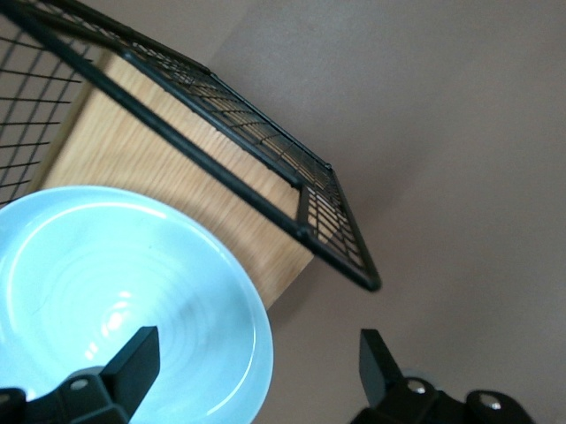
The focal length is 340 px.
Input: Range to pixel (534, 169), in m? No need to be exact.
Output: Somewhere near 0.32 m.
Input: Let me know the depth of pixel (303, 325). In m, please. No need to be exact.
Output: Roughly 0.38 m.
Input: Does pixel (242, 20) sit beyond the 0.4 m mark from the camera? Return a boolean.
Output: False
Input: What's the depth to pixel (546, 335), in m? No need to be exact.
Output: Pixel (546, 335) sits about 0.36 m away.
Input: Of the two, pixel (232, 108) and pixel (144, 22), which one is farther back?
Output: Pixel (144, 22) sits farther back.
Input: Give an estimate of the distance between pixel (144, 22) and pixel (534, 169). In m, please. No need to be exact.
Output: Straight line: 0.39 m.
